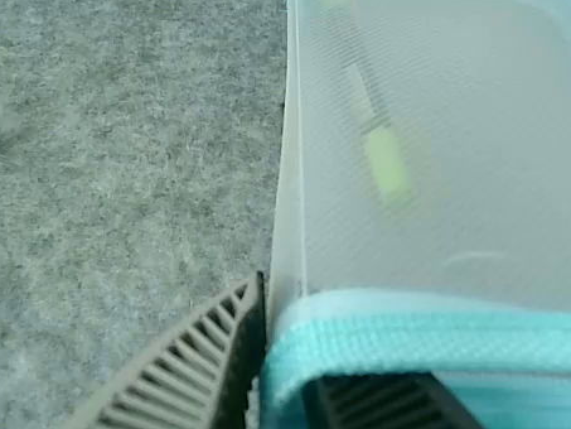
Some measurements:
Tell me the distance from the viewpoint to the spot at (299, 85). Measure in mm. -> 207mm
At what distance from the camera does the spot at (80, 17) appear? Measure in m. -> 0.228m
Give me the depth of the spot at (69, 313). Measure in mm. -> 182mm
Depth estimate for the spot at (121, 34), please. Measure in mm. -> 223mm
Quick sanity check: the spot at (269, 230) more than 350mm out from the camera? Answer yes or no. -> no
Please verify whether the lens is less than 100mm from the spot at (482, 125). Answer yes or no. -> no
